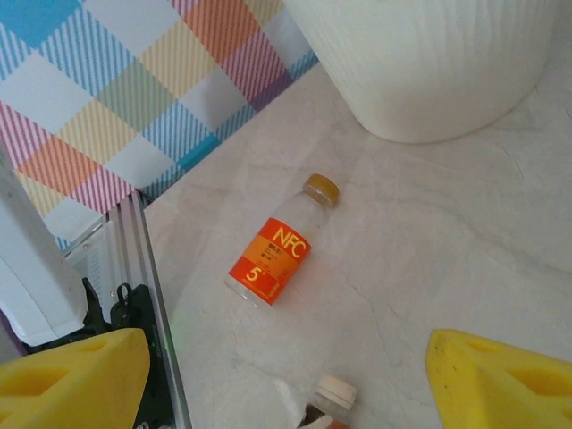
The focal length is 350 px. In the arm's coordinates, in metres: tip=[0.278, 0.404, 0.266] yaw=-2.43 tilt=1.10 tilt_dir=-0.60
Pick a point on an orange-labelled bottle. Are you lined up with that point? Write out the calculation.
Orange-labelled bottle: at (281, 246)
Going straight down, the gripper lands at: (427, 410)
Gap right in the picture: about -0.103 m
Gap up in the picture: about 0.148 m
Picture right, in the arm's axes = (cos(yaw), sin(yaw)) = (cos(-2.43), sin(-2.43)) = (-0.757, -0.653)
Picture up, in the arm's axes = (-sin(yaw), cos(yaw)) = (0.653, -0.757)
Move = gap right * picture right + gap up * picture up = -0.103 * (-0.757, -0.653) + 0.148 * (0.653, -0.757) = (0.175, -0.045) m
New position = tip + move = (0.278, 0.404) + (0.175, -0.045) = (0.453, 0.359) m
Distance to move = sqrt(0.175^2 + (-0.045)^2) = 0.181 m
Lined up (within 0.02 m)? 0.181 >= 0.02, so no
